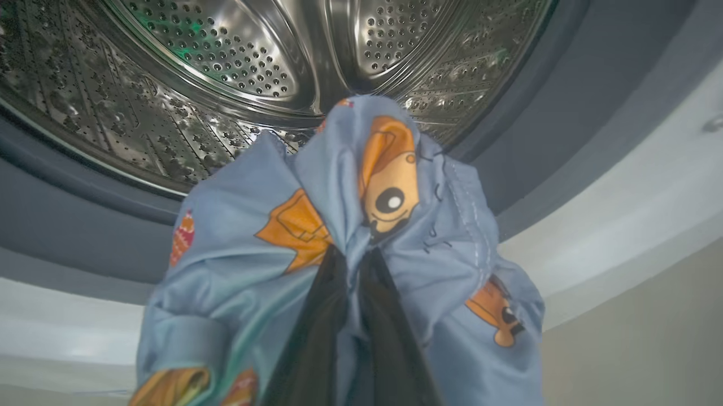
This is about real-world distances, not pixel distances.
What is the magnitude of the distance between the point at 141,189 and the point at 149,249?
0.047 meters

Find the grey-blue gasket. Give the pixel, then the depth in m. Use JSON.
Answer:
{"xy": [73, 225], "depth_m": 0.141}

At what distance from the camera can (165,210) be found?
0.631 feet

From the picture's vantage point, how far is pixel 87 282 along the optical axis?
0.454ft

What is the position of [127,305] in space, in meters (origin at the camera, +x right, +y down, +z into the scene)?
(-0.129, 0.059, 0.152)

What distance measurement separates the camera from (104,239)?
5.97 inches

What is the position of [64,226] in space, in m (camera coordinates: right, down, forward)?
(-0.151, 0.014, 0.137)

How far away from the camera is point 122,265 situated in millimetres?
153

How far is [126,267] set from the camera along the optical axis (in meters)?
0.154

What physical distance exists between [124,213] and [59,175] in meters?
0.038

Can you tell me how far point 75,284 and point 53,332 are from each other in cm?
6.5

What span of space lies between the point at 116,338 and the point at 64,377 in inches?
2.37

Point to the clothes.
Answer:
(265, 242)

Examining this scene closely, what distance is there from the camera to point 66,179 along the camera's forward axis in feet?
0.483

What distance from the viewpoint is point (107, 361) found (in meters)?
0.189

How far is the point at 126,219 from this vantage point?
0.168m
